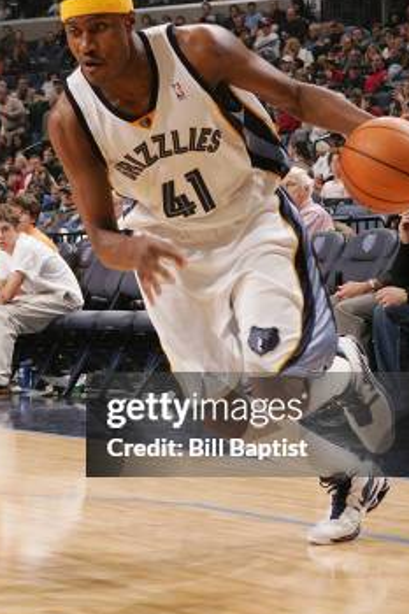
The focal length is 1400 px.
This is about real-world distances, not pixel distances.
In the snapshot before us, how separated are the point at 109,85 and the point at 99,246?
469 millimetres

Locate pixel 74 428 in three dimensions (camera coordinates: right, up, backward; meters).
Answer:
(-0.70, -0.66, -7.63)

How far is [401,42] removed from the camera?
16180mm

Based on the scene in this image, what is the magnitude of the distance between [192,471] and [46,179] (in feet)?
31.8

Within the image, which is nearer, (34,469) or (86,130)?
(86,130)

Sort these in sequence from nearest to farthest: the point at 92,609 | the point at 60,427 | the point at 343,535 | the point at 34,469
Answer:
the point at 92,609 < the point at 343,535 < the point at 34,469 < the point at 60,427

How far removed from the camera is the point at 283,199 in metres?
4.17

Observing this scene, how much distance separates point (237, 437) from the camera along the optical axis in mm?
4040

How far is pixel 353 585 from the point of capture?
3.68 m

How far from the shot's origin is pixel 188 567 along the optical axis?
158 inches

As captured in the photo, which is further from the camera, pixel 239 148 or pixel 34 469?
pixel 34 469

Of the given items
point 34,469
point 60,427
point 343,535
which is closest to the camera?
point 343,535

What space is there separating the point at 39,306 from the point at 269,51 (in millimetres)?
9969

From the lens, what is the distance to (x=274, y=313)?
3911mm

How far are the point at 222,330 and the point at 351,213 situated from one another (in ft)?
22.3

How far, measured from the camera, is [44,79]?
837 inches

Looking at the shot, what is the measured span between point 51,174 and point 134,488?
11399 millimetres

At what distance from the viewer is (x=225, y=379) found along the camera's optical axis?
406 cm

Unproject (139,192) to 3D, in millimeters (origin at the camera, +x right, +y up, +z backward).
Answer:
(-188, 333, -4056)

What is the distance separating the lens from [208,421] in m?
4.11

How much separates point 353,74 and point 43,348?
7802mm

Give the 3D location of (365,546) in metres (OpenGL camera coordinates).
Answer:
(0.48, -0.71, -4.23)

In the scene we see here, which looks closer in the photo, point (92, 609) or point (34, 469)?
point (92, 609)
